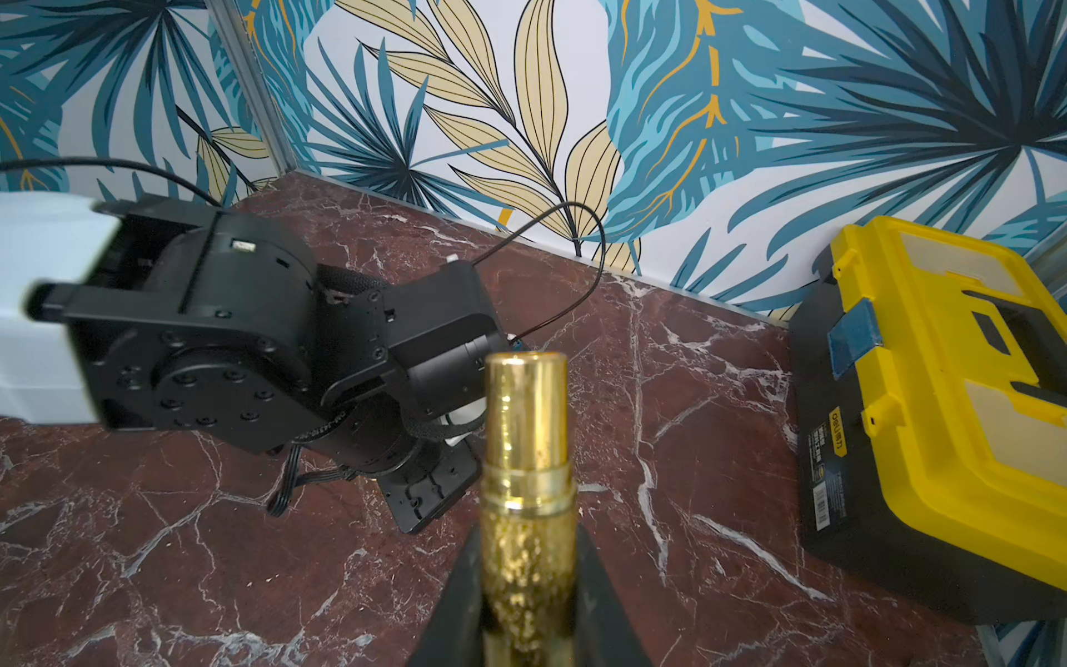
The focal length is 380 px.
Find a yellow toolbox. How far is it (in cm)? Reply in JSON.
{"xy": [928, 327], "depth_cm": 32.5}
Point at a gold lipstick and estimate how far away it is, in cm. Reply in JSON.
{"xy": [528, 478], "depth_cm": 6.9}
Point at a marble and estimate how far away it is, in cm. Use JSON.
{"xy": [150, 568], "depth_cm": 33.4}
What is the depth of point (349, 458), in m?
0.204
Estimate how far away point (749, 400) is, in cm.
48.7
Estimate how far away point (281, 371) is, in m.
0.143
